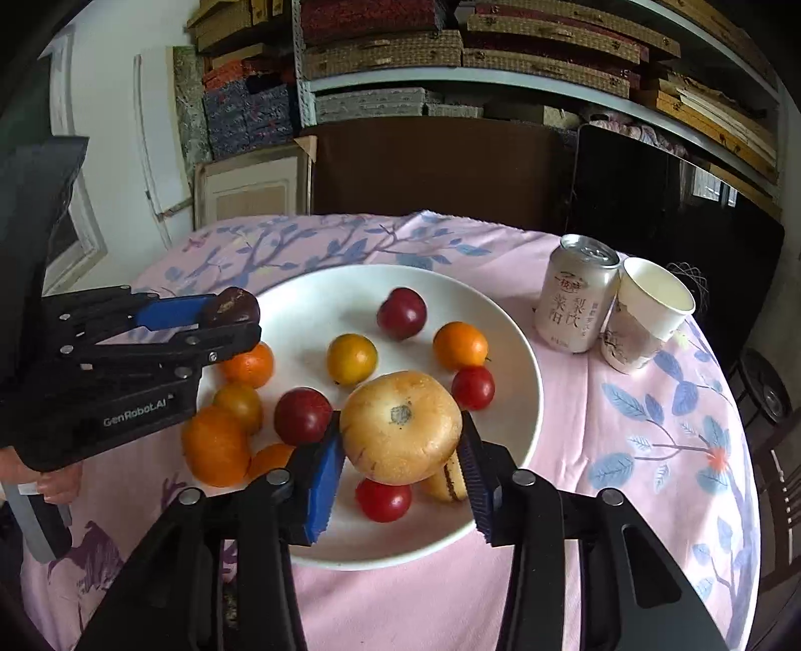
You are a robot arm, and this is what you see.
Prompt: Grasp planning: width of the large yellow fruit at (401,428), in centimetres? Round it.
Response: It measures about 4 cm.

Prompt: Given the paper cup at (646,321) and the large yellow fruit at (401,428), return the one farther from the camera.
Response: The paper cup is more distant.

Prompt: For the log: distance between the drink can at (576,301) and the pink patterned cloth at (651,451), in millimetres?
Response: Straight line: 132 mm.

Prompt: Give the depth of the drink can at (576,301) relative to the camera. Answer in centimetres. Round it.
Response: About 21 cm.

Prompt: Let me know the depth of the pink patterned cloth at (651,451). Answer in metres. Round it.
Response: 0.16 m.

